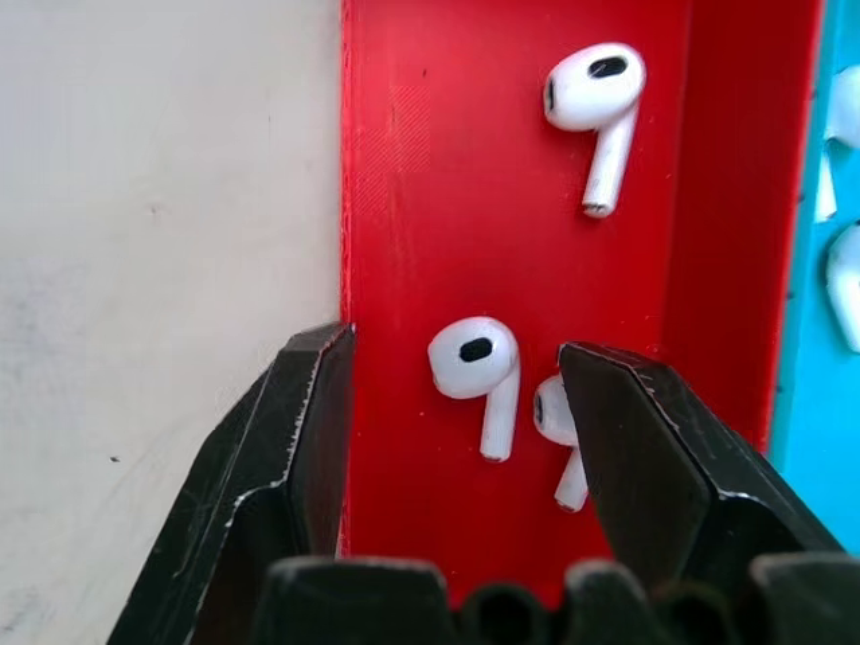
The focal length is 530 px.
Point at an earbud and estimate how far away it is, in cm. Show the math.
Position in the image: (593, 90)
Edges: (545, 116), (632, 135)
Apparent size = √((632 − 545)² + (135 − 116)²) = 89 px
Actual size ≈ 1.8 cm
Distance = focal length × actual size / apparent size = 530 × 1.8 / 89 = 10.7 cm
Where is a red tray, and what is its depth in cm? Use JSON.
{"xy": [466, 225], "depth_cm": 11.2}
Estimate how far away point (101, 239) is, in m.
0.103
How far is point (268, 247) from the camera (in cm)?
10.7
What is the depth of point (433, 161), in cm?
11.1
